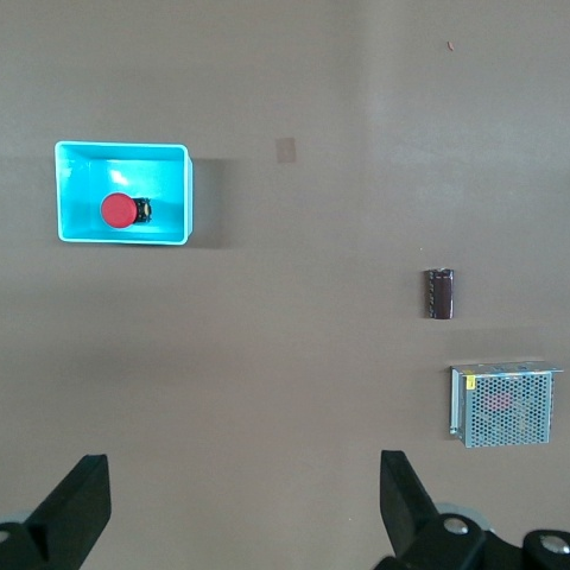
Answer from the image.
[request] From the wrist camera, does the red button show up left or right of the gripper?
[A] right [B] left
[reply] B
[request] gripper pushed 70 cm where it points... still short of the red button?
[A] No [B] Yes
[reply] A
